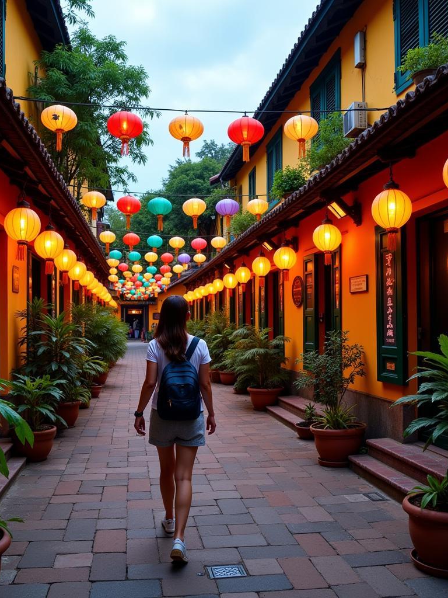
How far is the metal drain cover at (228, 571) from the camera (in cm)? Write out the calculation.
Edge pixels: (206, 573), (245, 570)
Real size ~ 27.9 cm
Size in the image = sqrt((245 - 206)**2 + (573 - 570)**2) = 39 px
Focal length ~ 530 px
Distance from the camera = focal length * real size / size in the image = 530 * 27.9 / 39 = 379.2 cm
